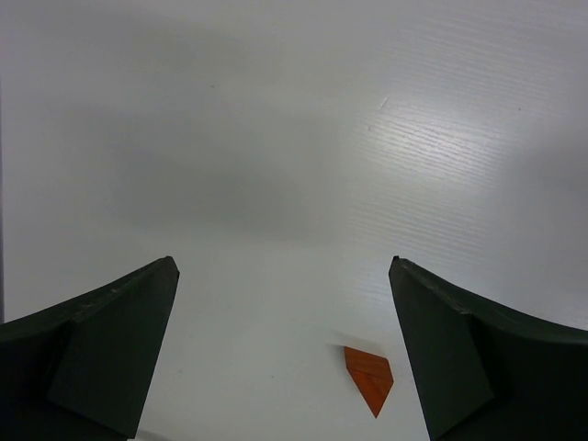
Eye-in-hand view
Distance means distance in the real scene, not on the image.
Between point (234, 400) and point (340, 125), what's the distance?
Roughly 27.0 cm.
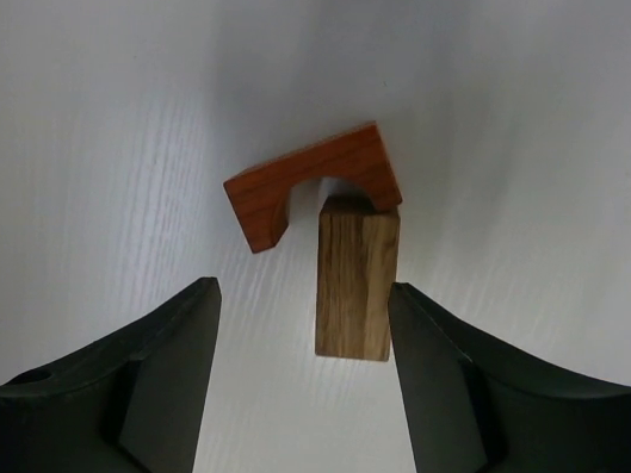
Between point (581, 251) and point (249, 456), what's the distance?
Roughly 18.6 cm.
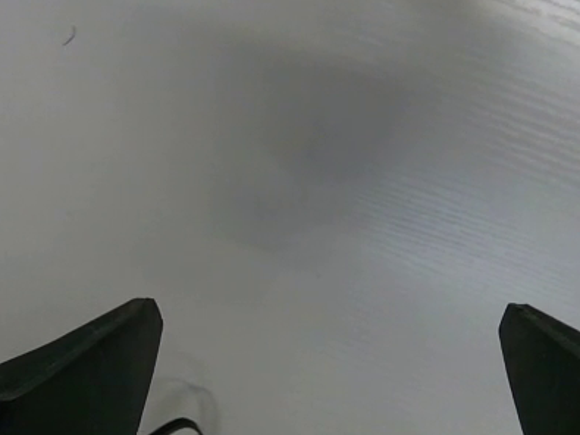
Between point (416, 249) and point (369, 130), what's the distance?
Roughly 6.2 cm.
